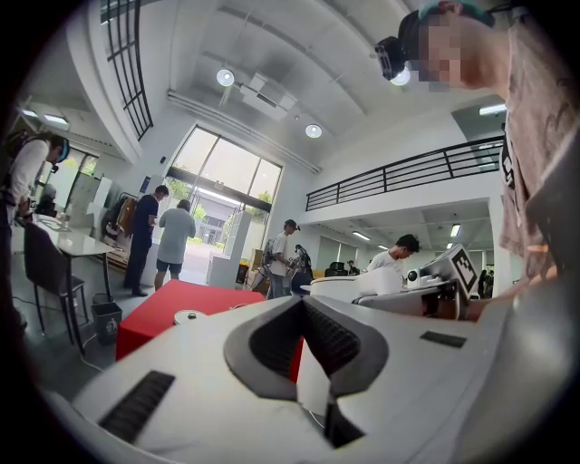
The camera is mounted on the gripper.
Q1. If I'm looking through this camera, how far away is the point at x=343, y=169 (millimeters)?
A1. 3714 mm

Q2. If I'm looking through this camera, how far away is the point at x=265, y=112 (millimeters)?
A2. 2984 mm

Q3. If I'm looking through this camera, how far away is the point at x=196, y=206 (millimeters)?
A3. 3196 mm

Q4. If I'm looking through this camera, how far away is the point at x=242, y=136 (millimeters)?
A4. 3441 mm

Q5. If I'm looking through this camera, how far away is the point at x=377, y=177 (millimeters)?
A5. 2762 mm

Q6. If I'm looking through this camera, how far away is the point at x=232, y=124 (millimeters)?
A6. 3043 mm

